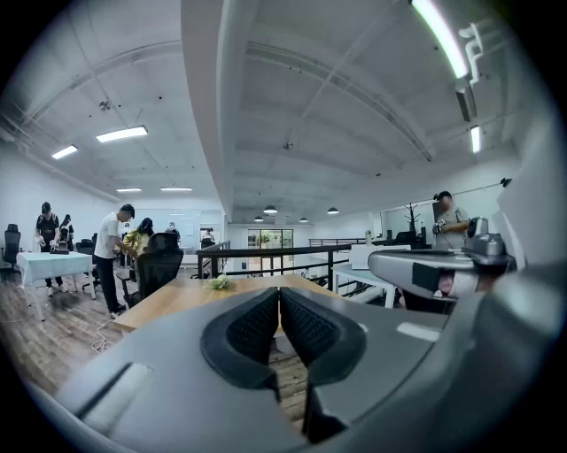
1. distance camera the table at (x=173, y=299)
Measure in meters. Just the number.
0.63
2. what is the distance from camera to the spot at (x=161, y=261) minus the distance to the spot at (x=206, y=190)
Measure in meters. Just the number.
-4.36
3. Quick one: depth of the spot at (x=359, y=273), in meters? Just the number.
1.25
